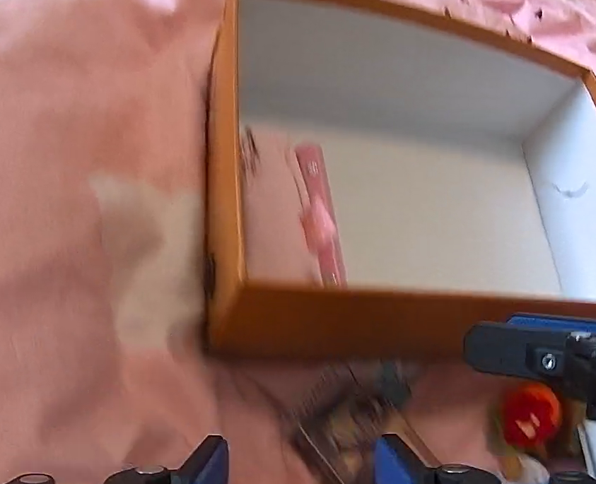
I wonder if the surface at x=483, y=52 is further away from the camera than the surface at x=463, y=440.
yes

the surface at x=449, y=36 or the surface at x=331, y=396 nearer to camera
the surface at x=331, y=396

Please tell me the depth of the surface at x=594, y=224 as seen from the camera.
384 millimeters

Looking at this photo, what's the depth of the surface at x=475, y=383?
348 millimeters

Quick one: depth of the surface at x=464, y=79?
405 millimeters

